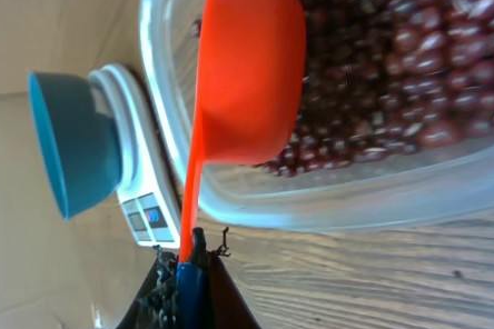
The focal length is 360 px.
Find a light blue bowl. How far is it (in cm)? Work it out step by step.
Location: (77, 136)
Edges: (62, 74), (94, 205)
Size in pixels = √((94 − 62)² + (205 − 74)²) = 135 px
Real size ≈ 13.8 cm
Depth = focal length × real size / size in pixels = 360 × 13.8 / 135 = 36.8 cm
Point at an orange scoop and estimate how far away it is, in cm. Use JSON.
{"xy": [253, 32], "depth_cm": 9.9}
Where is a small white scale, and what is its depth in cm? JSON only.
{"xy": [144, 191], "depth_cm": 39.2}
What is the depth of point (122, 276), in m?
0.668
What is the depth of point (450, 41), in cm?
10.0
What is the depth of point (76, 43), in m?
0.626
